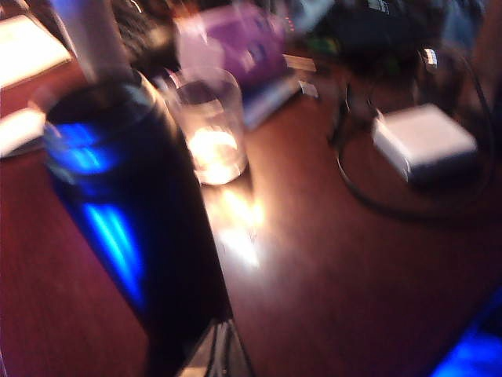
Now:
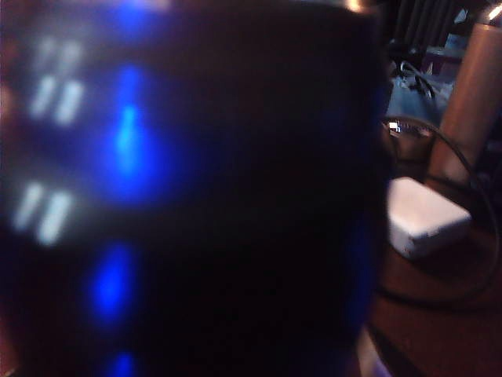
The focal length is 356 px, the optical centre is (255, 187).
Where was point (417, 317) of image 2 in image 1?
[393, 225]
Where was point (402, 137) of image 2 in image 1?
[437, 69]
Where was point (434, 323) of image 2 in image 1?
[406, 230]
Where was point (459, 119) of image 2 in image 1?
[484, 53]
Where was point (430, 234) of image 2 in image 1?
[427, 162]
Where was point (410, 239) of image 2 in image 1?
[409, 166]
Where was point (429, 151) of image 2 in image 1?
[462, 81]
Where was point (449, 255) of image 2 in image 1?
[449, 179]
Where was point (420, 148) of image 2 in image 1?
[454, 78]
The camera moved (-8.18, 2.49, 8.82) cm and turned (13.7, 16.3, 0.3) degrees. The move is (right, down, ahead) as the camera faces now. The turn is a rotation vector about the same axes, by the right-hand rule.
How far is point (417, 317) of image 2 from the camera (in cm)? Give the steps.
Same point in image 1: (393, 225)
Lens distortion: small
Corrected for the turn = (393, 225) rotated by (-13.7, -16.3, -0.3) degrees = (290, 309)
Parallax in x = 290 - 417 = -127 px
Pixels from centre = 290 - 255 = 35 px
Depth = (focal length * move right - pixels from centre * move ahead) / parallax = (356 * (-8.18) - 35 * 8.82) / (-127) = (-2912.08 - 308.7) / (-127) = -3220.78 / (-127) = 25.4 cm
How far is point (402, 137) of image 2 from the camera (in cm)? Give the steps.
Same point in image 1: (437, 69)
Lens distortion: small
Corrected for the turn = (437, 69) rotated by (-13.7, -16.3, -0.3) degrees = (317, 164)
Parallax in x = 317 - 402 = -85 px
Pixels from centre = 317 - 255 = 62 px
Depth = (focal length * move right - pixels from centre * move ahead) / parallax = (356 * (-8.18) - 62 * 8.82) / (-85) = (-2912.08 - 546.84) / (-85) = -3458.92 / (-85) = 40.7 cm
